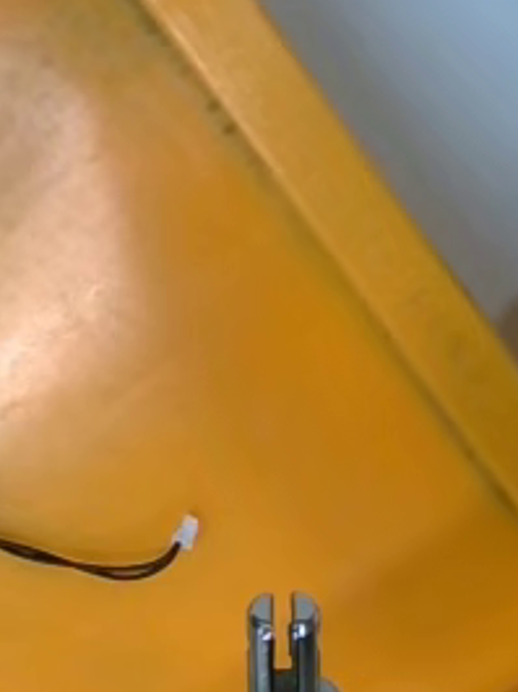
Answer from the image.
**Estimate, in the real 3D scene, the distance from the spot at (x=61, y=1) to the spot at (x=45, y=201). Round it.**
The spot at (x=61, y=1) and the spot at (x=45, y=201) sit about 0.05 metres from each other.

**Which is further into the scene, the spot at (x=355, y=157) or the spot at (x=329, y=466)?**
Of the two, the spot at (x=355, y=157) and the spot at (x=329, y=466), the farther is the spot at (x=329, y=466).

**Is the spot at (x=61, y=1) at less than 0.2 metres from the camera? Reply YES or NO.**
NO.

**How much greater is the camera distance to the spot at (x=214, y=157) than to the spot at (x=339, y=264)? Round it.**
Behind the spot at (x=339, y=264), at a greater camera distance, sits the spot at (x=214, y=157), by 0.06 metres.

